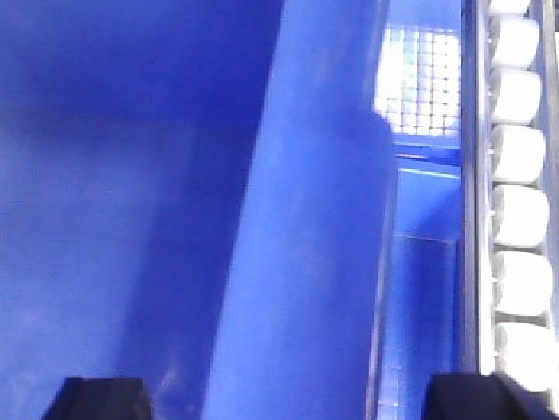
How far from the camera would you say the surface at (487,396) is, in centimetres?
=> 10.6 centimetres.
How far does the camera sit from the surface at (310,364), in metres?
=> 0.133 metres.
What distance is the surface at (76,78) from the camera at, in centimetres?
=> 31.4 centimetres.
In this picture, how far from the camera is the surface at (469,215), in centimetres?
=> 37.9 centimetres.
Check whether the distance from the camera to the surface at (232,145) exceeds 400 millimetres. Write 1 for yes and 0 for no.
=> 0
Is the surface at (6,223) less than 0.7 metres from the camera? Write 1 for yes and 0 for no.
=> 1
